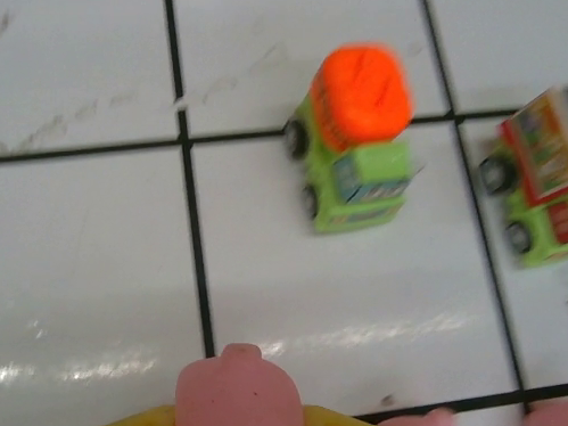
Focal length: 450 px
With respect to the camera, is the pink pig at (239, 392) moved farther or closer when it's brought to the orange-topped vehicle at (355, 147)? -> farther
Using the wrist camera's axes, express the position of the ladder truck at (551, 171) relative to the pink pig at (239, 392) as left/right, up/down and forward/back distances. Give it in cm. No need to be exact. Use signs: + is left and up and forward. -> [-9, 5, 5]
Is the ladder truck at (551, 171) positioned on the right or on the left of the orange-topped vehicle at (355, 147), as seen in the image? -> right
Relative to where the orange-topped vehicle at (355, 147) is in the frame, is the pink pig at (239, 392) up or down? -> down
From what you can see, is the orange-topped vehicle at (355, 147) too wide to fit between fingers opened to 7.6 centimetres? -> Nope
